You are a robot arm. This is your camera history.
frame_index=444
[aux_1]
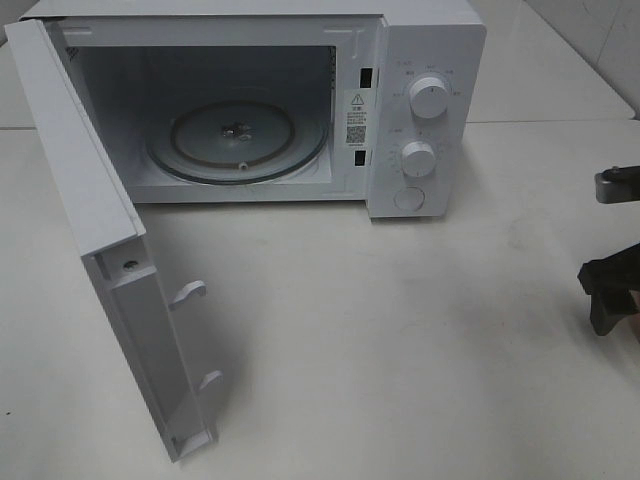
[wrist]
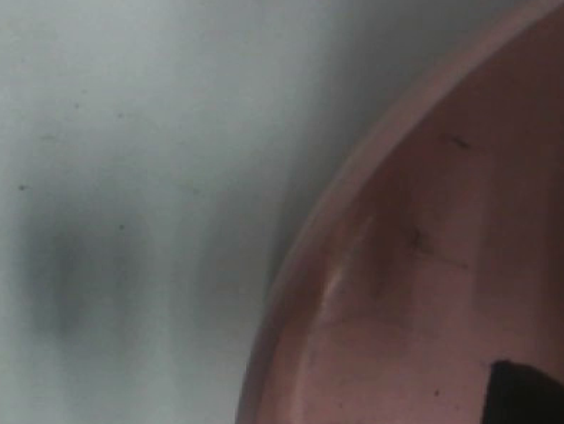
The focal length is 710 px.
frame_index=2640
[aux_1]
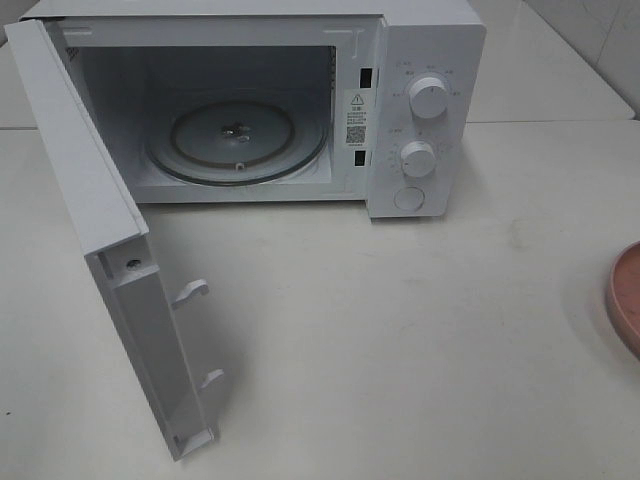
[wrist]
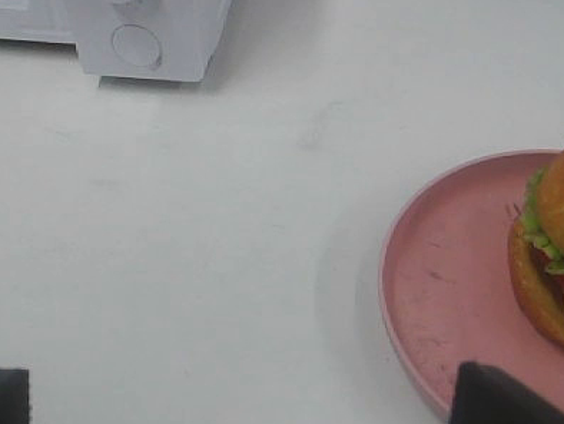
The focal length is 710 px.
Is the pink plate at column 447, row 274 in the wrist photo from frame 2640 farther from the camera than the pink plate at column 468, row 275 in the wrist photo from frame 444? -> yes
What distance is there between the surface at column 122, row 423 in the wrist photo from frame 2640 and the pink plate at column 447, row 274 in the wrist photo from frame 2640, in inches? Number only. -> 7.9
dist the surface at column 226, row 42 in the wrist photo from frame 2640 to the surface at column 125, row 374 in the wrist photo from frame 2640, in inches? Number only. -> 12.0
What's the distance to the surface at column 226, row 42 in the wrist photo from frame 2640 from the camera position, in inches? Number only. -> 23.1
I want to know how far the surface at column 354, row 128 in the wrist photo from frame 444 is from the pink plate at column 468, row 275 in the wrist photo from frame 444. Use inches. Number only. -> 1.6
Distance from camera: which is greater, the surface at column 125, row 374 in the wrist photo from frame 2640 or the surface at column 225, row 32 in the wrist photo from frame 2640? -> surface at column 225, row 32 in the wrist photo from frame 2640
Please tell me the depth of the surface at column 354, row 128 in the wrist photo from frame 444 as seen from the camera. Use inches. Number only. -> 6.0
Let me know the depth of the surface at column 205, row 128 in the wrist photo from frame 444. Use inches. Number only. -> 5.8
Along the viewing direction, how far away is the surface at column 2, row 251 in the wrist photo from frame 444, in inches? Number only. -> 5.7
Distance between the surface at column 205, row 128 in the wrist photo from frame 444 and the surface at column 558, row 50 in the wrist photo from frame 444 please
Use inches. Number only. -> 2.8
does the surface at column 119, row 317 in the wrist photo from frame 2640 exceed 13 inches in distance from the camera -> yes
